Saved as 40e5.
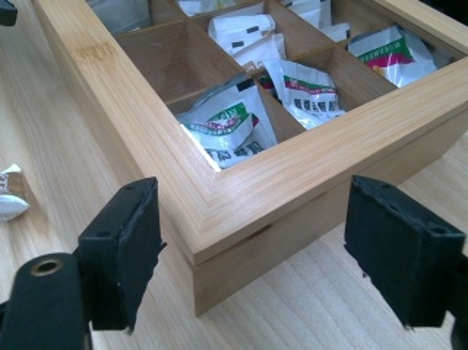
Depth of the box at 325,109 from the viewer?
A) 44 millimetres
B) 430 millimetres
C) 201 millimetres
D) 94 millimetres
C)
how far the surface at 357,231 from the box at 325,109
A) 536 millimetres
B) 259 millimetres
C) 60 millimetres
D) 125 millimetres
D)
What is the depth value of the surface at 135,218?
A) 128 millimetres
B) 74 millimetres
B)
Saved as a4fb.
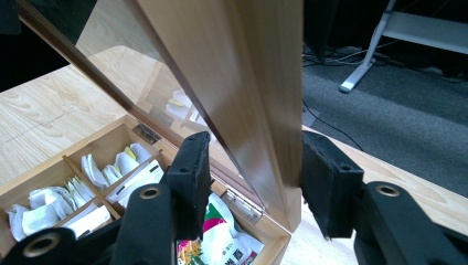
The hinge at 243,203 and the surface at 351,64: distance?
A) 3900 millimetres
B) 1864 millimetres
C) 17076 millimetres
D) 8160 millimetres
B)
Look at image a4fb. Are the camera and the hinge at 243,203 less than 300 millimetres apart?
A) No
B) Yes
B)
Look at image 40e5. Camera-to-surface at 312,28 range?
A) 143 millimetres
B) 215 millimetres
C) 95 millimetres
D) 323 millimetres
B)
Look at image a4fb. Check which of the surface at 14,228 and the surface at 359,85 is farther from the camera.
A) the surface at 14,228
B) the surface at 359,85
B)
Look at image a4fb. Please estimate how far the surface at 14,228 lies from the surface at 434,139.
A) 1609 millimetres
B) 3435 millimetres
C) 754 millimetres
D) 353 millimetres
A)
